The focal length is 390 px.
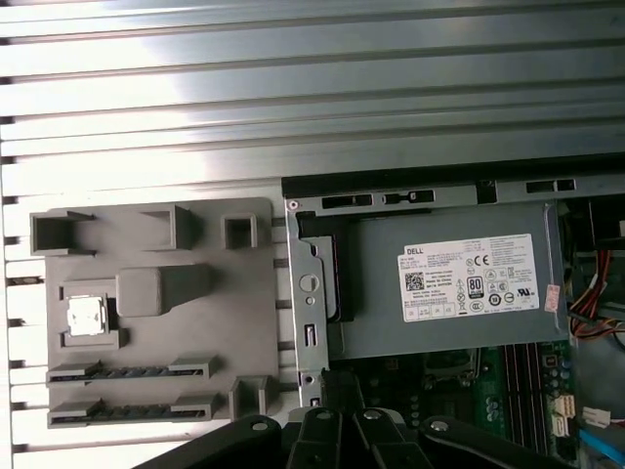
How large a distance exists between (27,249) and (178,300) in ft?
0.705

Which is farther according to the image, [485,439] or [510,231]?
[510,231]

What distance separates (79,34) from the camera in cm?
38.3

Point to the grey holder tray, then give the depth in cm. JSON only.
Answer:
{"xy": [196, 322], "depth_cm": 36.6}

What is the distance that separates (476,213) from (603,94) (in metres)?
0.292

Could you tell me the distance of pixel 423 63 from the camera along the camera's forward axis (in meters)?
0.384

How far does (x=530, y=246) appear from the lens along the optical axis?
0.218 metres

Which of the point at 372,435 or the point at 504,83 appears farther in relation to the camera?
the point at 504,83

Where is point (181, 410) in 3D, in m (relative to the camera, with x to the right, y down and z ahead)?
(-0.117, 0.152, 0.341)

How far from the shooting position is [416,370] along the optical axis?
34.6 cm

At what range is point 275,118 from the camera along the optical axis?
381mm

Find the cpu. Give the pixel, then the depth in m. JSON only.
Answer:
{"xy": [86, 317], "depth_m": 0.352}

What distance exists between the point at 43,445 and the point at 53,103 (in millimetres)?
334

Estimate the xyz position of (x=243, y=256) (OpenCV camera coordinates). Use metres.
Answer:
(-0.066, 0.016, 0.369)

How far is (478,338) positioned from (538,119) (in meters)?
0.277

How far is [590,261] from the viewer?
0.358 metres

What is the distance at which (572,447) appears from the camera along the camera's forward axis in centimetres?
34.6

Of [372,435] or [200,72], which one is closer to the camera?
[372,435]

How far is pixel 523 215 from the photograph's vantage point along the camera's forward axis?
0.715 ft
